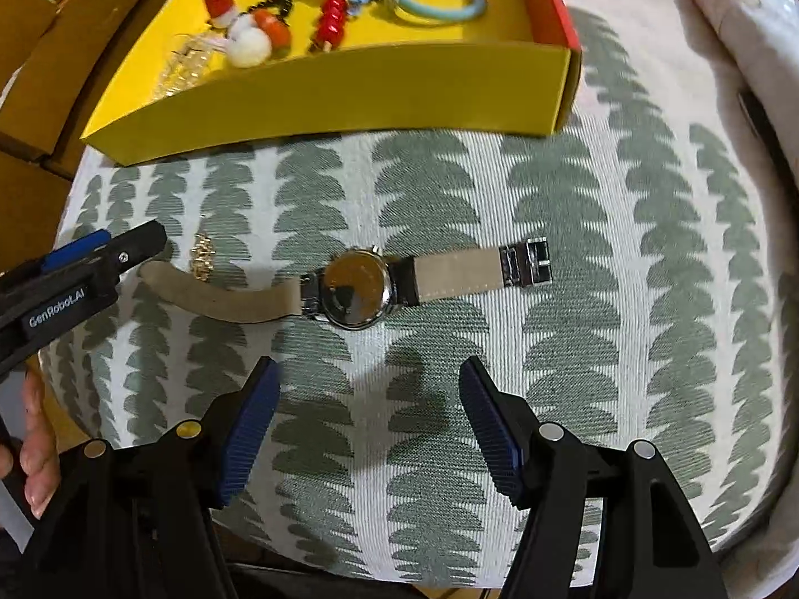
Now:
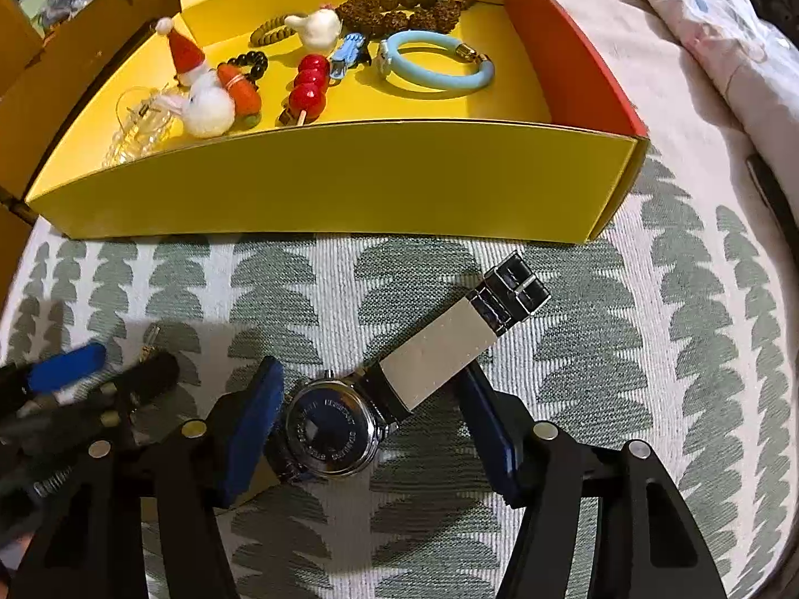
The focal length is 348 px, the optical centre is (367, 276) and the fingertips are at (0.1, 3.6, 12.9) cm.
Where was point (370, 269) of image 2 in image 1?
[383, 154]
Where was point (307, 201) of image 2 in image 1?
[335, 105]
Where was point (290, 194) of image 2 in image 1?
[322, 101]
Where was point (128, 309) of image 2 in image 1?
[183, 211]
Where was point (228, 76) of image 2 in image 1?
[262, 17]
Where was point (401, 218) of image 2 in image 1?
[405, 115]
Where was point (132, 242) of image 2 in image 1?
[184, 158]
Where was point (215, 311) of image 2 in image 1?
[262, 199]
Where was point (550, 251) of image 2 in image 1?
[524, 141]
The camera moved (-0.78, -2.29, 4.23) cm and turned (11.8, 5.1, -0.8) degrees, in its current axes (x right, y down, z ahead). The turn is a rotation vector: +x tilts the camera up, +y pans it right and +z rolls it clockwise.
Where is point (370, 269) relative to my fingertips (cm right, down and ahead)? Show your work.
Match in image 1: (383, 154)
Lens distortion: too large to triangulate
Depth by eye ≈ 13.3 cm
Right of the camera = (x - centre x) × depth / focal length = (370 - 367) × 13.3 / 348 = 0.1 cm
Down from the camera = (y - centre y) × depth / focal length = (269 - 276) × 13.3 / 348 = -0.3 cm
Offset = (right, down, depth) - fingertips = (0.1, -0.3, 13.3) - (0.1, 3.6, 12.9) = (0.0, -3.9, 0.4) cm
Would closing now pinch that exact spot? no
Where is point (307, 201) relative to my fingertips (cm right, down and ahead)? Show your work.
Match in image 1: (335, 105)
Lens distortion: too large to triangulate
Depth by eye ≈ 12.0 cm
Right of the camera = (x - centre x) × depth / focal length = (307 - 367) × 12.0 / 348 = -2.1 cm
Down from the camera = (y - centre y) × depth / focal length = (201 - 276) × 12.0 / 348 = -2.6 cm
Offset = (right, down, depth) - fingertips = (-2.1, -2.6, 12.0) - (0.1, 3.6, 12.9) = (-2.2, -6.2, -0.9) cm
Would closing now pinch that exact spot? no
